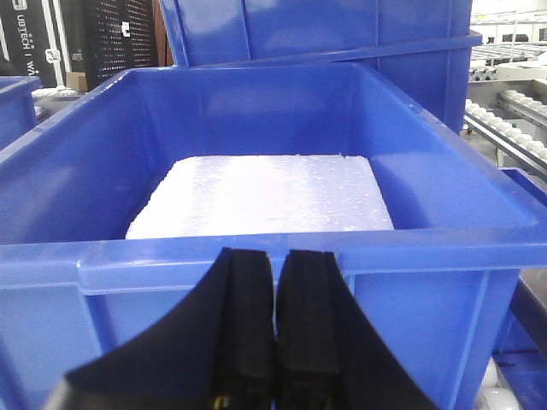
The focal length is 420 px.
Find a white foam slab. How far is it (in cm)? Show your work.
Position in the image: (265, 192)
Edge pixels: (150, 198), (380, 190)
Apparent size = √((380 - 150)² + (198 - 190)²) = 230 px
True size ≈ 24.9 cm
Depth = focal length · true size / apparent size = 420 · 24.9 / 230 = 45.5 cm
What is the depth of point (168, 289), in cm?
19.5
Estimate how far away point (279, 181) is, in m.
0.473
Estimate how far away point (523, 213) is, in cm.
21.9
